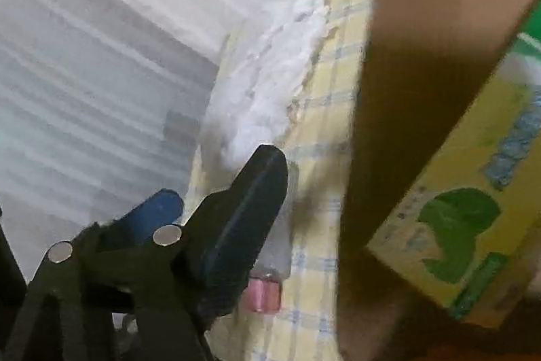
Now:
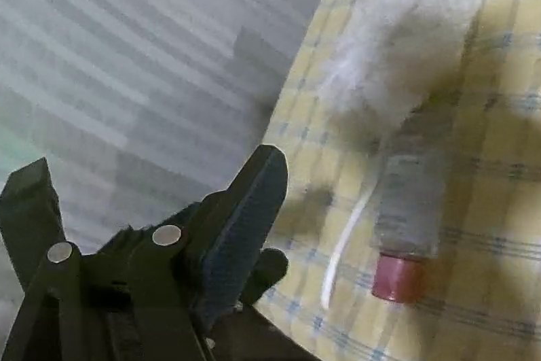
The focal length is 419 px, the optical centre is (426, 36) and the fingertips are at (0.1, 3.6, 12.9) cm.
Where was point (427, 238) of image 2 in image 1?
[281, 263]
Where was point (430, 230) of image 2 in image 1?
[282, 256]
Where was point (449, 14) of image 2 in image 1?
[275, 87]
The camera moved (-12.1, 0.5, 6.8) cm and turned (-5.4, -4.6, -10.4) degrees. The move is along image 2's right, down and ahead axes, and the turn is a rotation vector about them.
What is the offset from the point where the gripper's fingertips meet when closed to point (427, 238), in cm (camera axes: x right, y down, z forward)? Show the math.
Match in image 1: (281, 263)
Lens distortion: too large to triangulate
Depth: about 22.5 cm
Right of the camera: about 0.1 cm
Down from the camera: about 11.8 cm
Offset = (right, down, depth) - fingertips = (0.1, 11.8, 22.5) - (0.1, 3.6, 12.9) = (0.0, 8.2, 9.6) cm
Between the fingers? no
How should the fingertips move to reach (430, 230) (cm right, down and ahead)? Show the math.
Match in image 1: (282, 256)
Lens distortion: too large to triangulate
Depth: about 22.8 cm
Right of the camera: about 0.2 cm
Down from the camera: about 11.4 cm
Offset = (right, down, depth) - fingertips = (0.2, 11.4, 22.8) - (0.1, 3.6, 12.9) = (0.1, 7.8, 9.9) cm
Between the fingers? no
